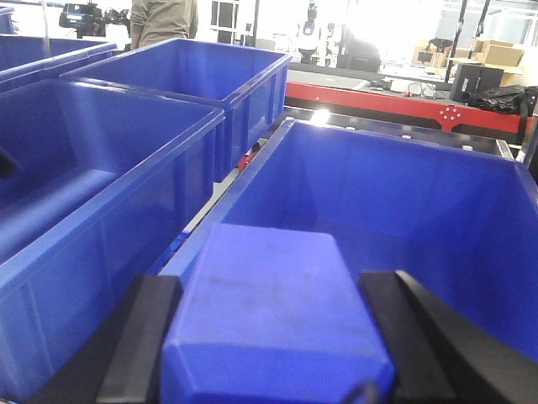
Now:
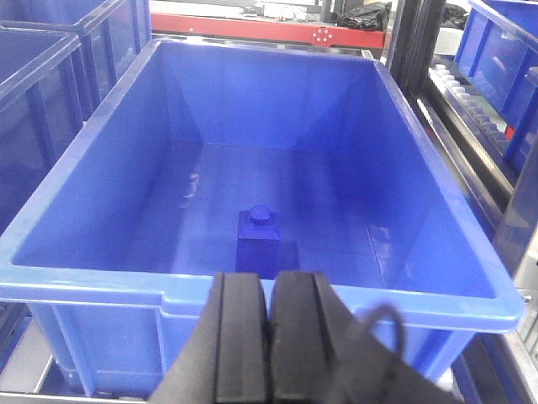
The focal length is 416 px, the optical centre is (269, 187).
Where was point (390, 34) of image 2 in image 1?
[533, 129]
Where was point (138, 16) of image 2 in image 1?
[275, 90]
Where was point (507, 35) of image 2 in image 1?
out of view
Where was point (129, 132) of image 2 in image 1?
[255, 206]
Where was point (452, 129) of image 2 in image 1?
out of view
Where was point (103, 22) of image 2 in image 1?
[246, 97]
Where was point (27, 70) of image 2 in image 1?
[179, 139]
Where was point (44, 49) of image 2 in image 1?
[194, 118]
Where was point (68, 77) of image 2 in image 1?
[209, 146]
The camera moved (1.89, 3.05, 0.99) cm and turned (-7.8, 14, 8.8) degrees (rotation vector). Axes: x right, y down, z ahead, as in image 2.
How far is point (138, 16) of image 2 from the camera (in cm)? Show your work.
In image 1: (275, 90)
Lens distortion: small
Corrected for the turn = (275, 90) rotated by (7.8, -14, -8.8) degrees = (149, 32)
Disparity in y = 32 − 16 = 16 px
Pixels from centre = 32 − 187 = -155 px
Depth = (focal length × move down − pixels from centre × move ahead) ÷ disparity = (416 × 3.05 − (-155) × 0.99) ÷ 16 = (1268.8 − (-153.45)) ÷ 16 = 1422.25 ÷ 16 = 88.9 cm
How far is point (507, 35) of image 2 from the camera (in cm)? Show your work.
In image 1: out of view, so can't triangulate
Estimated depth ≈ 85.1 cm
